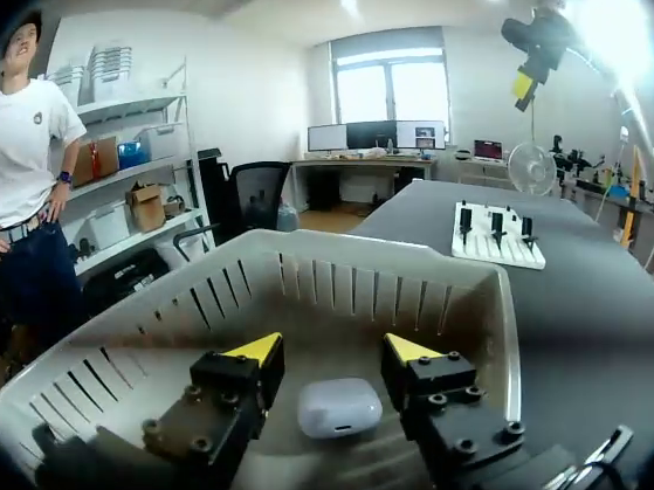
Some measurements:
depth from camera for the surface at (367, 75)
Answer: 9.3 feet
depth from camera for the surface at (259, 305)
Answer: 0.8 feet
depth from camera for the surface at (380, 177)
Answer: 10.3 feet
